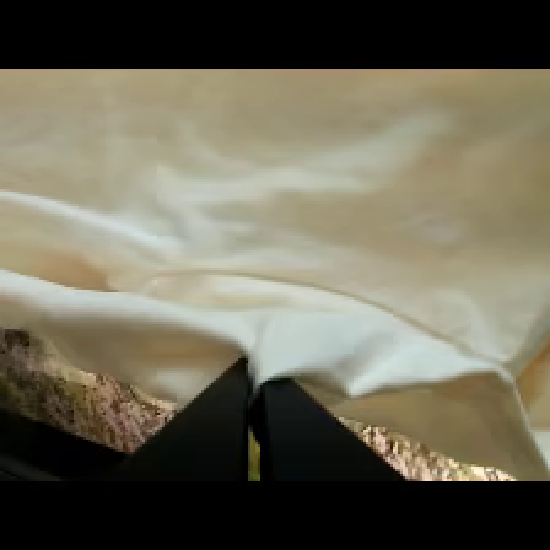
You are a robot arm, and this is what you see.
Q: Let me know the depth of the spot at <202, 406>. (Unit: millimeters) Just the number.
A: 130
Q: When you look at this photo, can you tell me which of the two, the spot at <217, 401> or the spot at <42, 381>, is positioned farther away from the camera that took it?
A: spot at <42, 381>
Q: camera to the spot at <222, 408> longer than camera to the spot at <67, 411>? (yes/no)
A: No
